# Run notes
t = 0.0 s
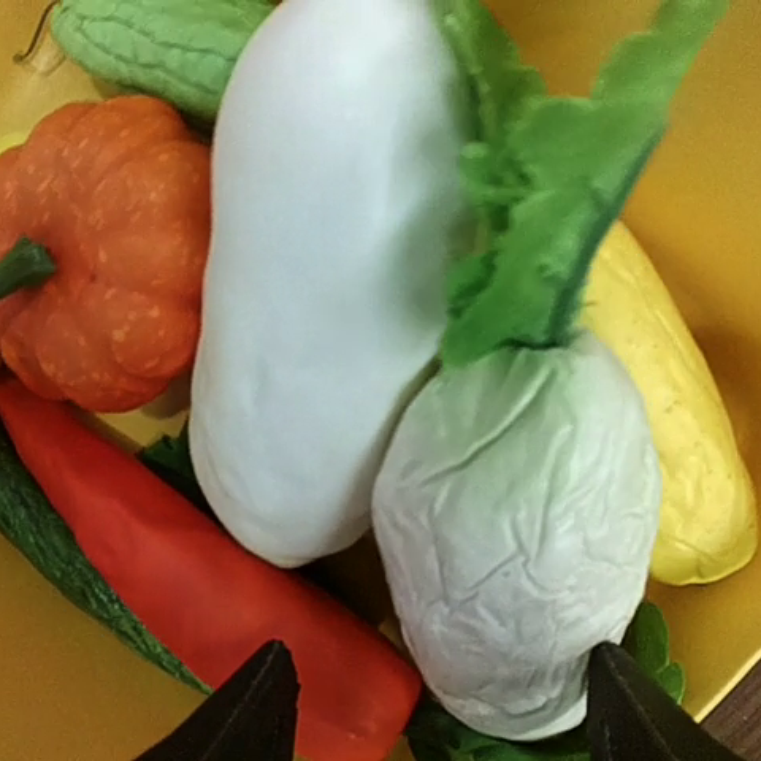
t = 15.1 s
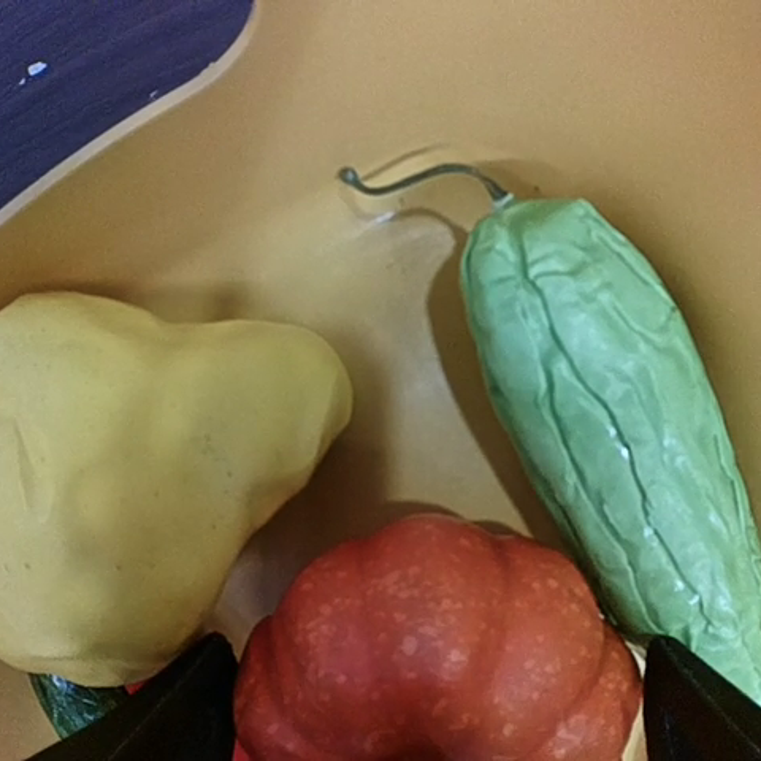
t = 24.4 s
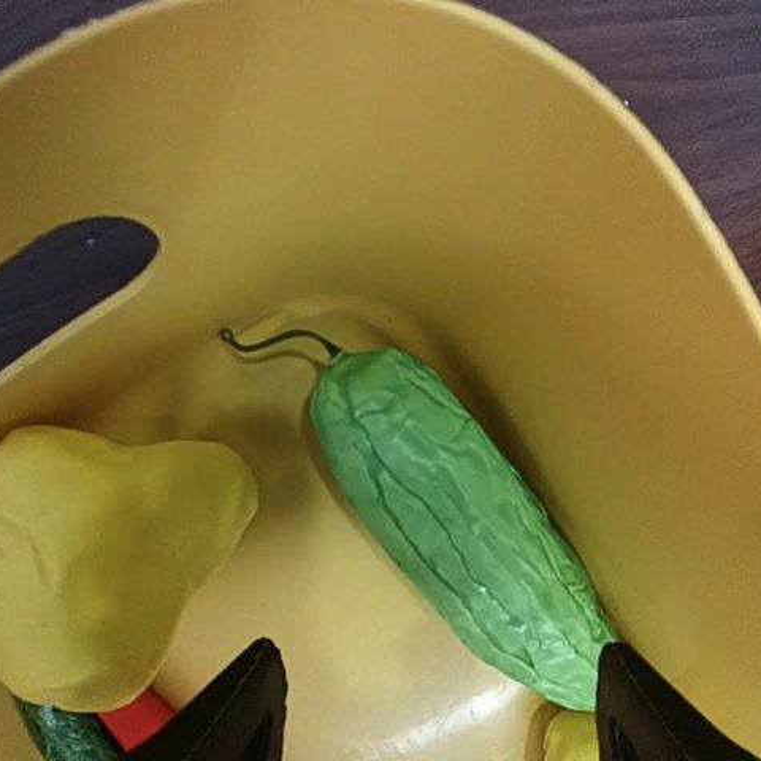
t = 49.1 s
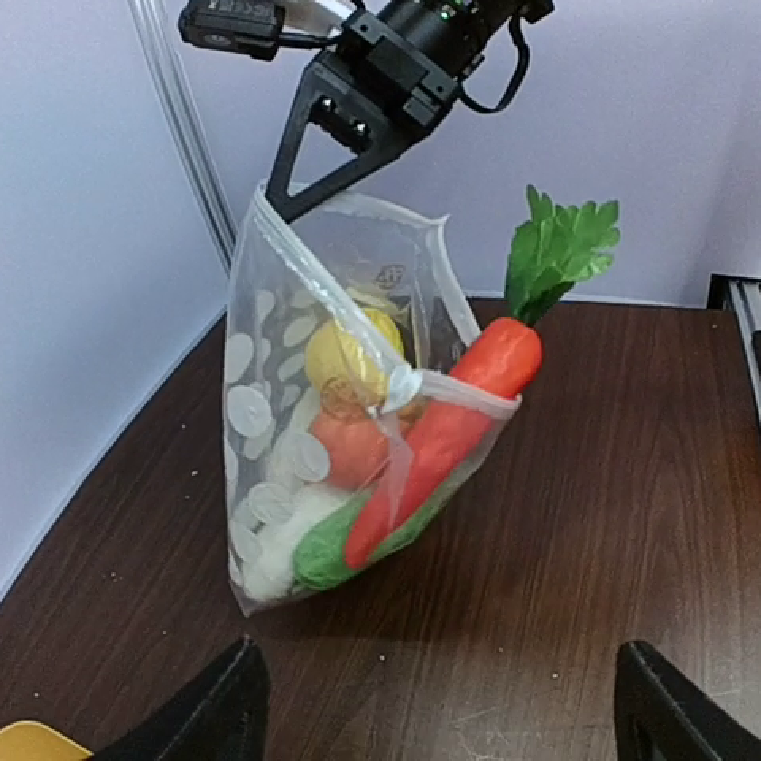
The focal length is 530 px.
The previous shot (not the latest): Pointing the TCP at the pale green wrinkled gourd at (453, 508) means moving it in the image up.
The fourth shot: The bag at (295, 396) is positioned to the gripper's left.
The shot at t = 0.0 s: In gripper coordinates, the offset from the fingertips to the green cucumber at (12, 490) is 0.13 m to the left, 0.01 m up and 0.04 m forward.
